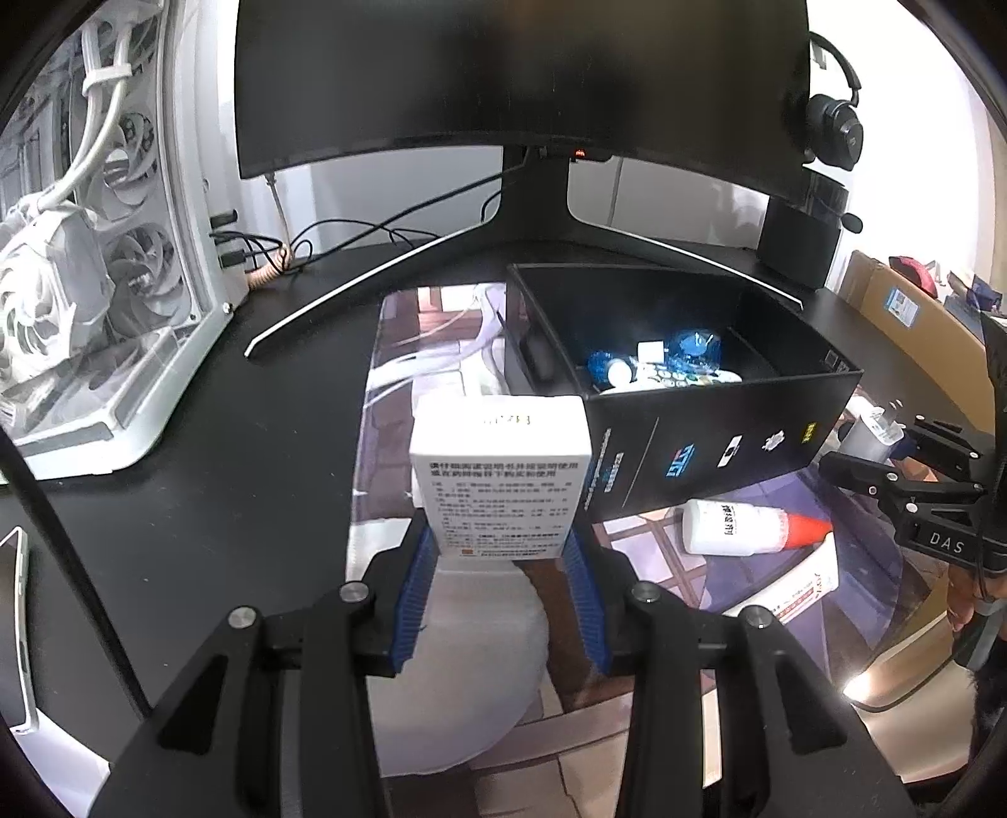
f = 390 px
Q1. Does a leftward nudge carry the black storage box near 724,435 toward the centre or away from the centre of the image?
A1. toward the centre

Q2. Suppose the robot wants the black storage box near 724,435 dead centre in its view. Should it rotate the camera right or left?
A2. right

